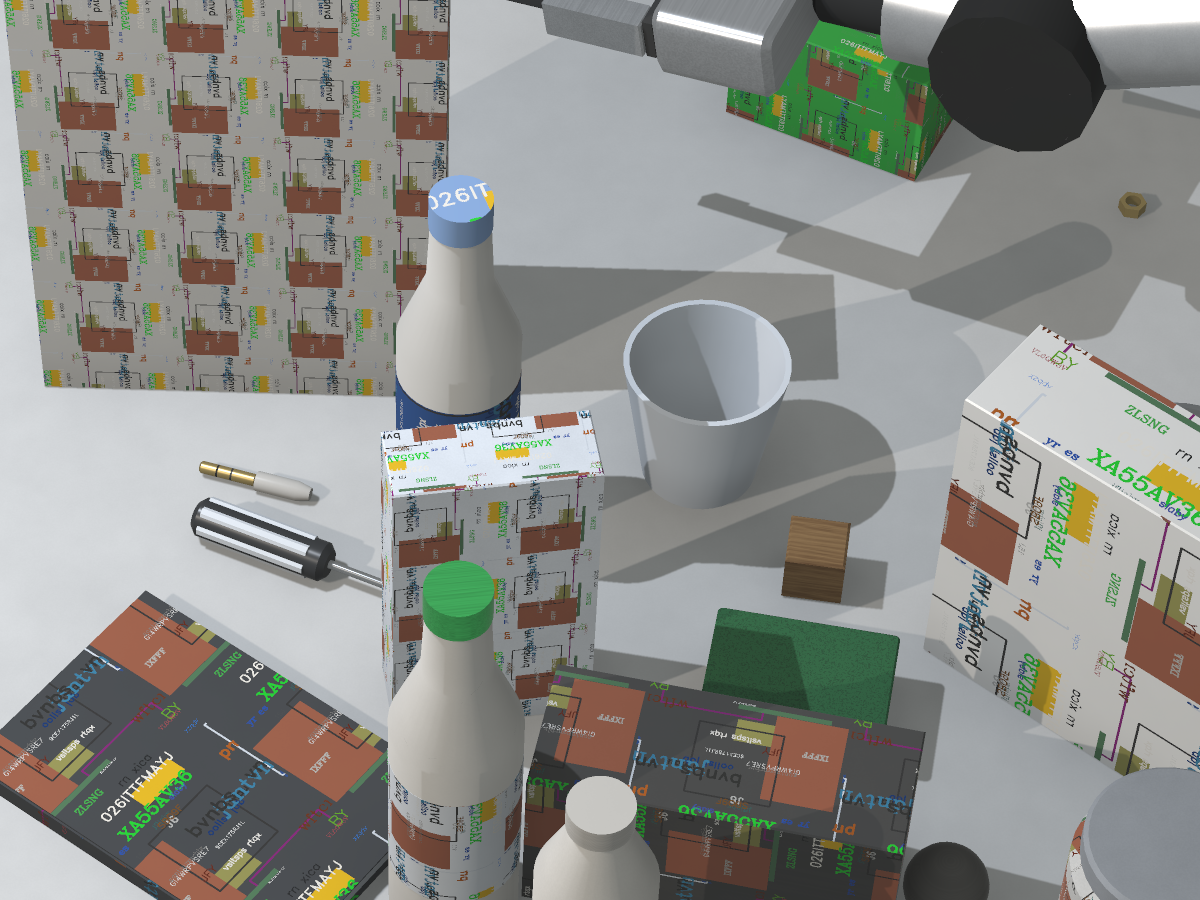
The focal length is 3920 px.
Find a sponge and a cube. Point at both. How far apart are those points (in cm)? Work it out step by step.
Sponge: at (802, 665), depth ≈ 186.9 cm
Cube: at (815, 559), depth ≈ 191.6 cm
Gap across the image ≈ 5.0 cm
Depth gap = 191.6 − 186.9 = 4.7 cm
Total distance = √(gap across the image² + depth gap²) = √(5.0² + 4.7²) = 6.9 cm
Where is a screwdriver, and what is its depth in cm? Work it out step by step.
Location: (269, 541)
Edges: (280, 569), (295, 527)
Size in pixels = √((295 − 280)² + (569 − 527)²) = 45 px
Real size ≈ 2.2 cm
Depth = focal length × real size ÷ size in pixels = 3920 × 2.2 ÷ 45 = 191.6 cm
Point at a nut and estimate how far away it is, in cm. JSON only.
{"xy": [1133, 200], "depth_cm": 211.9}
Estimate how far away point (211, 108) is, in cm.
185.4
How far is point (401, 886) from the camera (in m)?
1.776
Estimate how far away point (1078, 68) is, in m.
1.823
